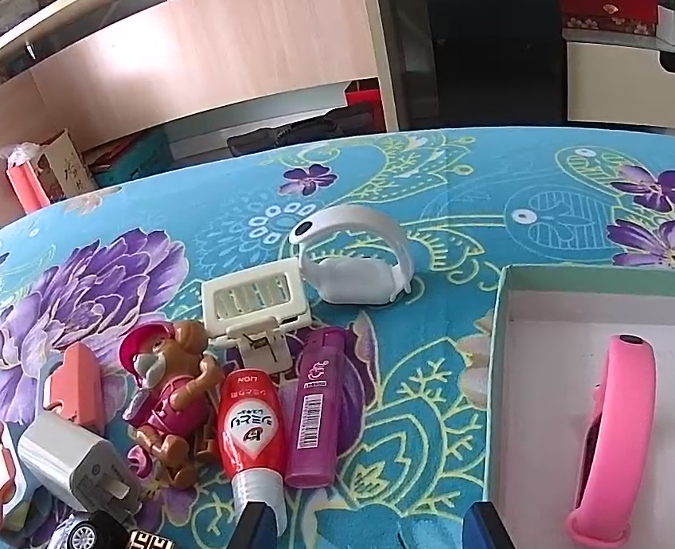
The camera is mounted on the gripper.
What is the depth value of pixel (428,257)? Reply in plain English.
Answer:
I'd estimate 26.8 cm.
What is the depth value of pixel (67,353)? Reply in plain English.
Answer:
I'd estimate 24.7 cm.
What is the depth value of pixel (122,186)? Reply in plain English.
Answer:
I'd estimate 48.4 cm.
